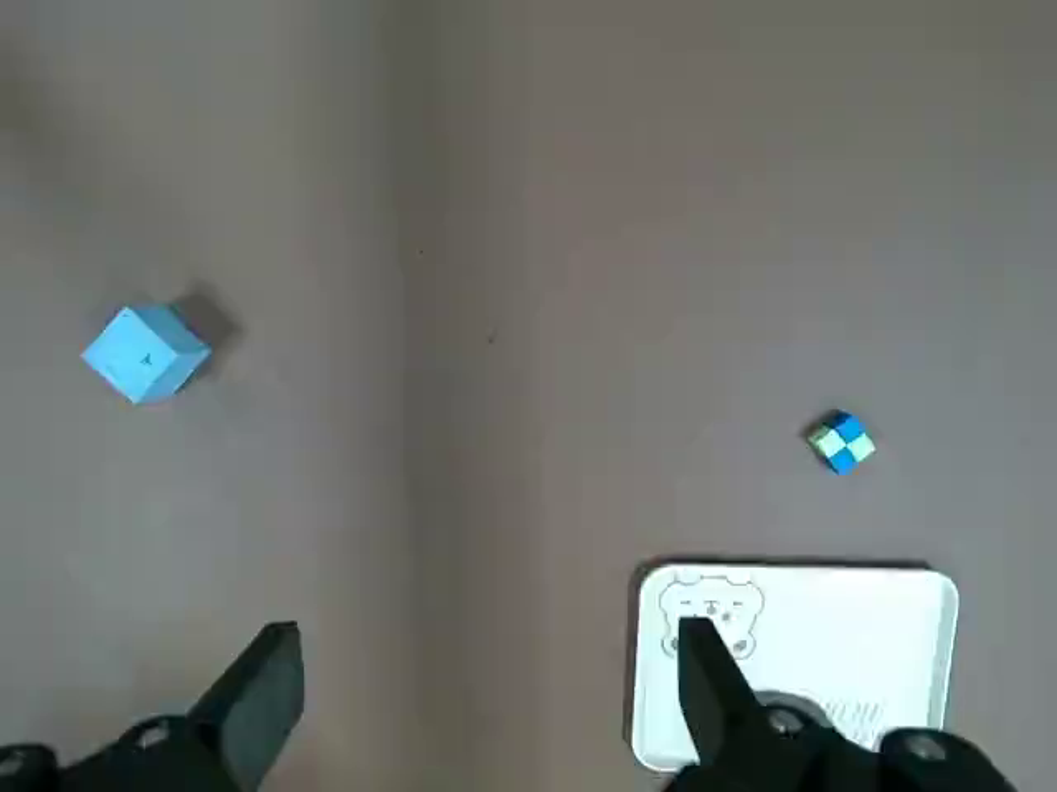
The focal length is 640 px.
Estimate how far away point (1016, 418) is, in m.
0.589
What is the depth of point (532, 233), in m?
0.571
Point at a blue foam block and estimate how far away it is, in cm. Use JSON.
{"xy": [146, 353], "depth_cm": 53.8}
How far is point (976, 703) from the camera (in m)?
0.633
